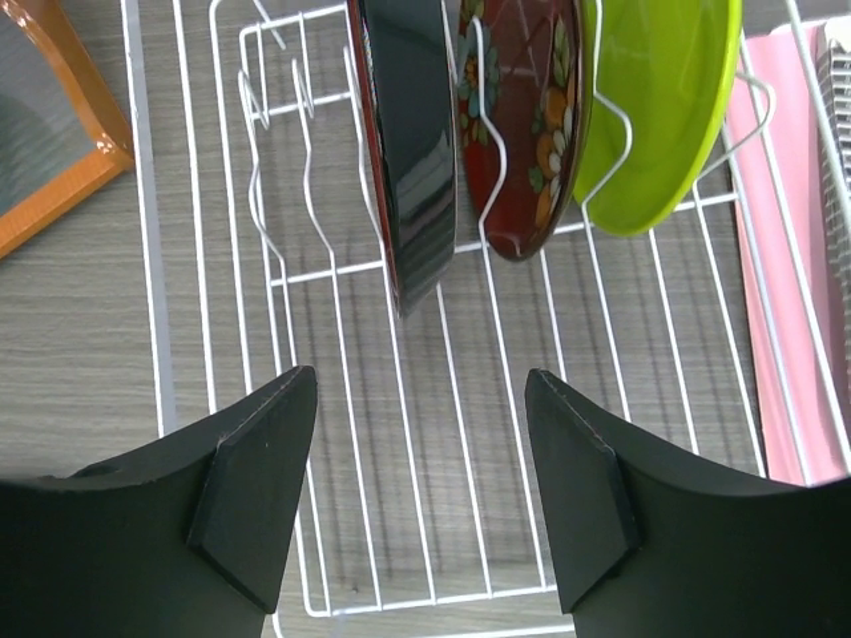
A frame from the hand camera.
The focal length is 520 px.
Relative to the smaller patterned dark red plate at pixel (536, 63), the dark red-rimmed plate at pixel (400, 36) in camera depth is closer.
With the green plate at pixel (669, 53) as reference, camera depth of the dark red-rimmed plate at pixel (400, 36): closer.
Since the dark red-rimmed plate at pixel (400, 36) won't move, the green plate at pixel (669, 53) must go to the left in the image to meet it.
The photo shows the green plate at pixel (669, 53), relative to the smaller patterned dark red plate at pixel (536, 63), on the right.
